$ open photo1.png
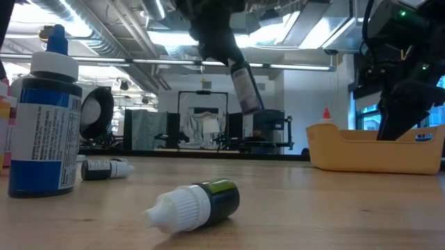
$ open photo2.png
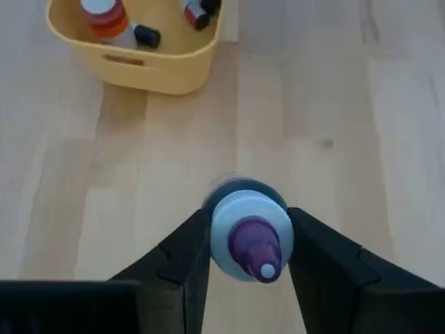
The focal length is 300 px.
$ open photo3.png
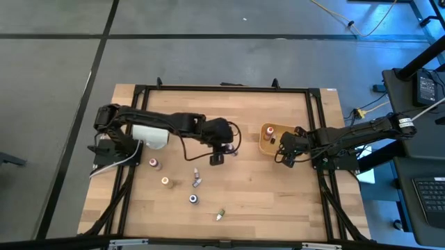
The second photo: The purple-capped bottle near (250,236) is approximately 0.018 metres in width.
